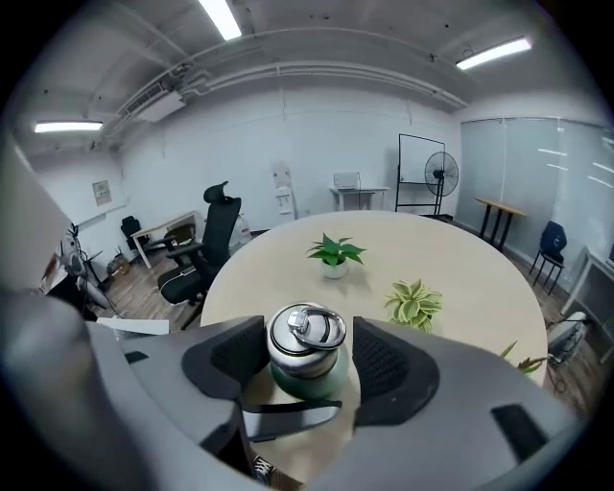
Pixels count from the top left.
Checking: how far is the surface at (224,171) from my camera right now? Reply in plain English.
Relative to the camera, the surface at (224,171) sits at a depth of 87 inches.

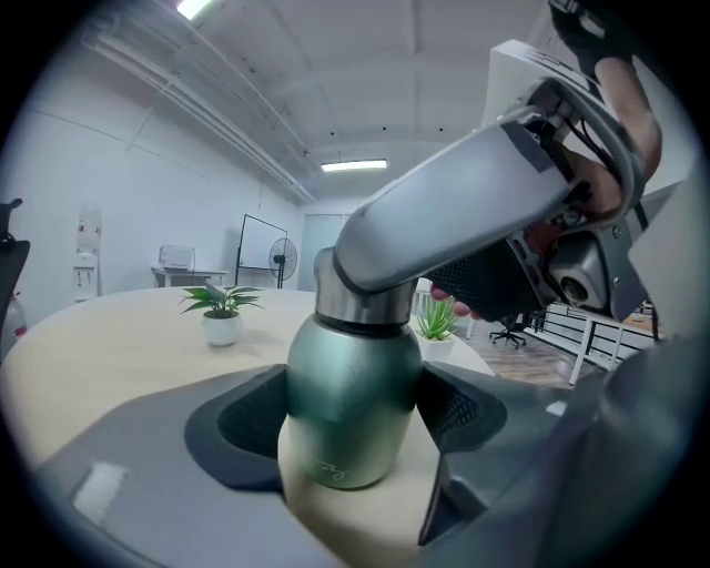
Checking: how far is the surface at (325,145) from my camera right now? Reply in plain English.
Relative to the camera, the surface at (325,145) sits at a depth of 111 inches.

